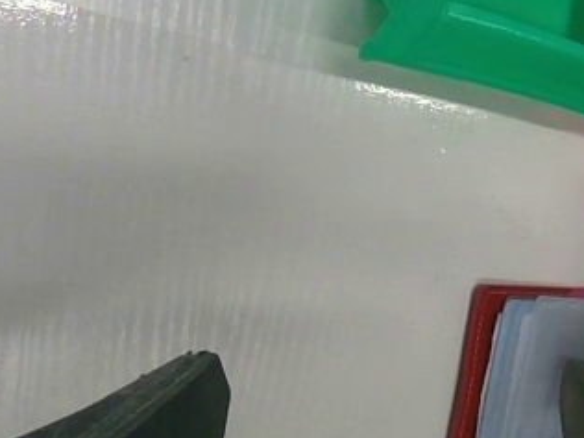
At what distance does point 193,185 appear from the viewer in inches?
9.31

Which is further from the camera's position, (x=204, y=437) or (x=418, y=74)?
(x=418, y=74)

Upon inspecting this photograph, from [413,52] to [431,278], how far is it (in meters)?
0.097

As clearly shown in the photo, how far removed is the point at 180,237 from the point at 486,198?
0.127 meters

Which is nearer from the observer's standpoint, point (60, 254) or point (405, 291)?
point (60, 254)

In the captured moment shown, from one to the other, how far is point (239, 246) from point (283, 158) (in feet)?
0.108

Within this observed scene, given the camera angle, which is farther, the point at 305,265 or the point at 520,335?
the point at 520,335

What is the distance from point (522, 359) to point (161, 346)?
15.8cm

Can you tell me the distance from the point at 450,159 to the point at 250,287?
0.305 ft

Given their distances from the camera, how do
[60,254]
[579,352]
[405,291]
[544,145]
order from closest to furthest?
[60,254] < [405,291] < [544,145] < [579,352]

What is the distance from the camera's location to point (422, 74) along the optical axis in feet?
0.878

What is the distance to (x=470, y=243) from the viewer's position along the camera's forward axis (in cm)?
29.0

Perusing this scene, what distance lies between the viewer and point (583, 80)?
9.88 inches

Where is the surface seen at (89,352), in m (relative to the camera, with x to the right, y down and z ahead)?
(-0.061, 0.041, 0.230)

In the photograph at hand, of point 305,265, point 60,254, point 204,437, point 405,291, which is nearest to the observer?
point 204,437

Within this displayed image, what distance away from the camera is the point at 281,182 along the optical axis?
0.250 meters

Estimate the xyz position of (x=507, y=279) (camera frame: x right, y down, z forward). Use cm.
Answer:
(9.3, 2.6, 30.2)

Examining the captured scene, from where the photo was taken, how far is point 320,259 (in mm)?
260

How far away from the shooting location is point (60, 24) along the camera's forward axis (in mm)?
214

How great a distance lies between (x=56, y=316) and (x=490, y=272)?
0.169 meters

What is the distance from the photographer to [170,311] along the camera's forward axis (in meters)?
0.239

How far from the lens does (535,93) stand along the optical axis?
0.250 metres

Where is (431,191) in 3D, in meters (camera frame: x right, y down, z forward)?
(0.054, -0.011, 0.277)
